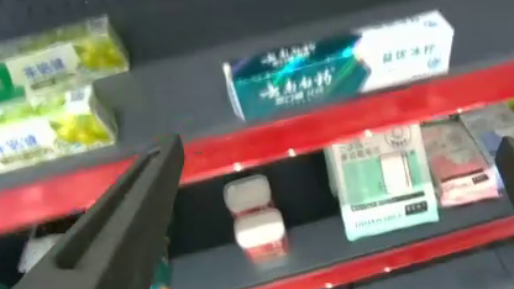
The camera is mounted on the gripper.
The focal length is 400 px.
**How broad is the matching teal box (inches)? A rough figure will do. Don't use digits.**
two inches

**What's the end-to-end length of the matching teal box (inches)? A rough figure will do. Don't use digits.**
nine inches

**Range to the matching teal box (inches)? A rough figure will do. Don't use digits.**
fifteen inches

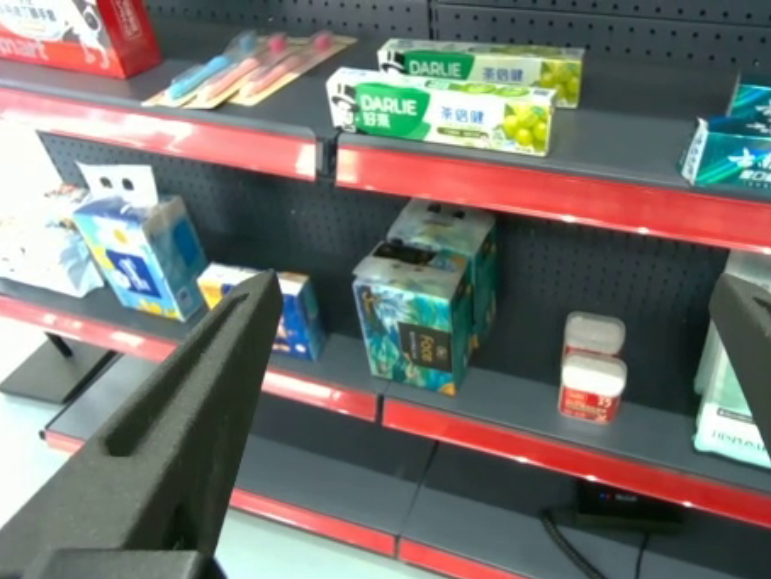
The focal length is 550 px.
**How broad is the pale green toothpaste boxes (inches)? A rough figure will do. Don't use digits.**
two inches

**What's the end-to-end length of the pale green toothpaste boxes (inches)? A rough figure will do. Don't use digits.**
nine inches

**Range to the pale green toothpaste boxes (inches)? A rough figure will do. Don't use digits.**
twenty inches

